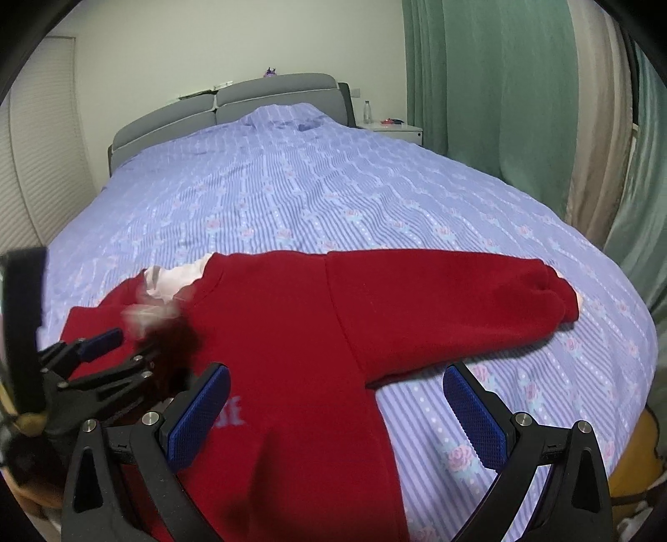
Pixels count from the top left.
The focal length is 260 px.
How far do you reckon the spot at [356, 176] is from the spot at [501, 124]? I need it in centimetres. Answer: It comes to 106.7 centimetres.
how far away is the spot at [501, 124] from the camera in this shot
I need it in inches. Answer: The spot at [501, 124] sits about 35.0 inches away.
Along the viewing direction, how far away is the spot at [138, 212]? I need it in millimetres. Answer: About 448 millimetres from the camera.
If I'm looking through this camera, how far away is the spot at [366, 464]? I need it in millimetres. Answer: It's roughly 132 millimetres from the lens.
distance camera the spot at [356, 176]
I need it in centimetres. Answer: Looks like 45.9 centimetres.
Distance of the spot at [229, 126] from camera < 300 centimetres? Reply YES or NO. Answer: YES.
